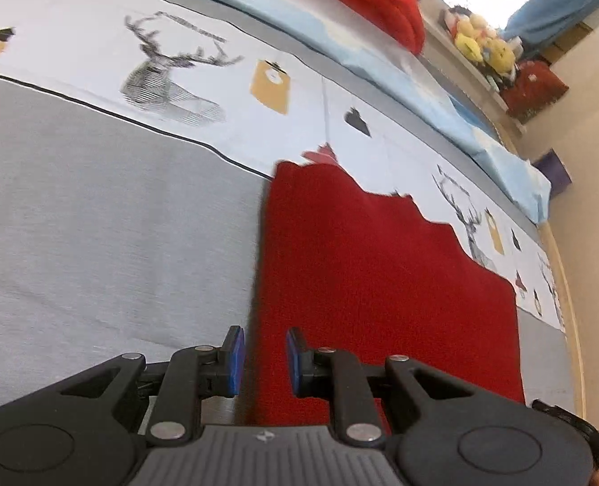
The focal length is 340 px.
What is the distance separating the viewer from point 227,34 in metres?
0.463

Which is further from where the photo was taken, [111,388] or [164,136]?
[164,136]

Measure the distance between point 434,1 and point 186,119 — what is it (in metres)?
2.039

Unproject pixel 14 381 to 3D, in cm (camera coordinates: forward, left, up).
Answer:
(14.7, 18.7, -9.2)

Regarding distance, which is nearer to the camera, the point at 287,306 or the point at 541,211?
the point at 287,306

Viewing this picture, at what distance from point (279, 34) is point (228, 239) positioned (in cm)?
48.5

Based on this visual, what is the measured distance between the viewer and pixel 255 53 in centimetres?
47.6

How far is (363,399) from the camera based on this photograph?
2.91 inches

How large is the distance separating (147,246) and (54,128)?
0.155 m

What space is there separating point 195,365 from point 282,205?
0.258 m

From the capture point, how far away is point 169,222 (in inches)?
10.68

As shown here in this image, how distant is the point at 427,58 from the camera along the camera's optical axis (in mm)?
1217

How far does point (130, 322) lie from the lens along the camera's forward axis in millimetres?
216

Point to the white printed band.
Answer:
(188, 70)

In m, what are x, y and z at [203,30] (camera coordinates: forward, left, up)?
(0.435, 0.143, 0.338)

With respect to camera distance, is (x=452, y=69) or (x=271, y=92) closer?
(x=271, y=92)

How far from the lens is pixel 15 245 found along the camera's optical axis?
184 mm

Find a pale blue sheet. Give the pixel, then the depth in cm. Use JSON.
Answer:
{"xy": [366, 61], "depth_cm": 69.5}

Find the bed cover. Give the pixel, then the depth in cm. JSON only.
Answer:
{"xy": [67, 231], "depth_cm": 21.4}

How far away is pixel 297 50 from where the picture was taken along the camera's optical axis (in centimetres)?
56.9
